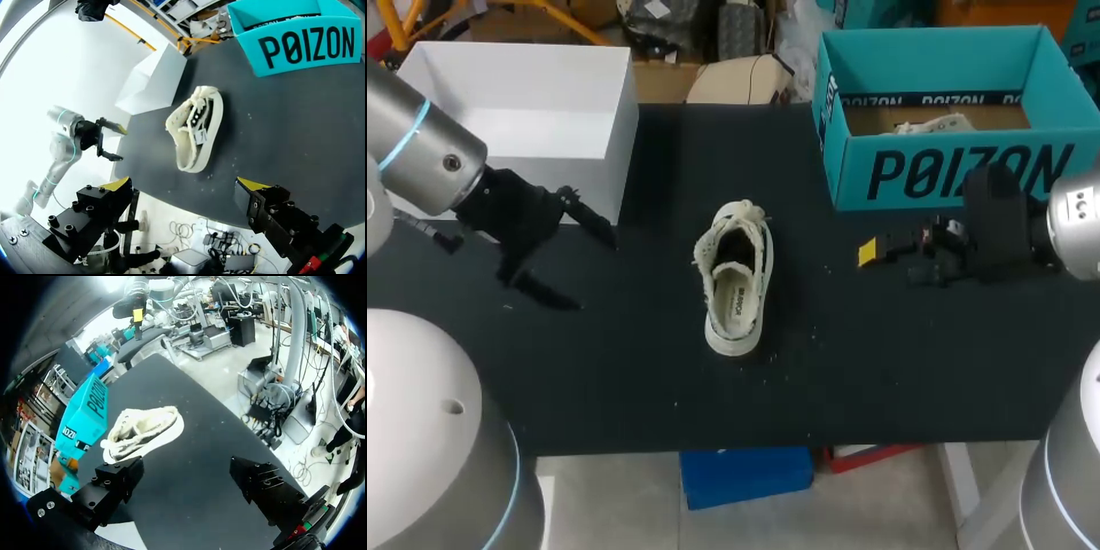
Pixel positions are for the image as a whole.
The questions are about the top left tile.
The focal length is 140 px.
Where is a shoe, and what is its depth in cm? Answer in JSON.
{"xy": [196, 129], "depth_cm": 33.6}
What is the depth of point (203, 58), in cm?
56.9
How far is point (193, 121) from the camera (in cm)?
33.2
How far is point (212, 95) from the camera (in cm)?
37.9
